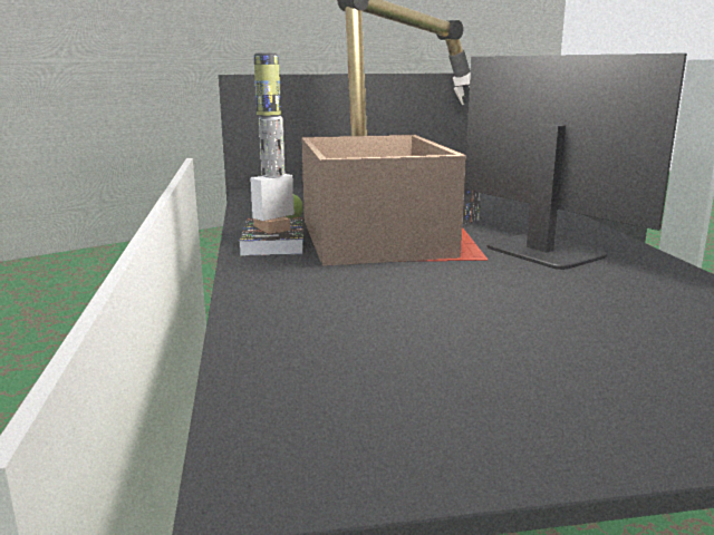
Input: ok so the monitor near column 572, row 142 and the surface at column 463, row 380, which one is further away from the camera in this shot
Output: The monitor near column 572, row 142
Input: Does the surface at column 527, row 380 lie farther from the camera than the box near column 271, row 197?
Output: No
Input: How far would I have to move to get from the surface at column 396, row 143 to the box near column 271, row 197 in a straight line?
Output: Around 0.41 m
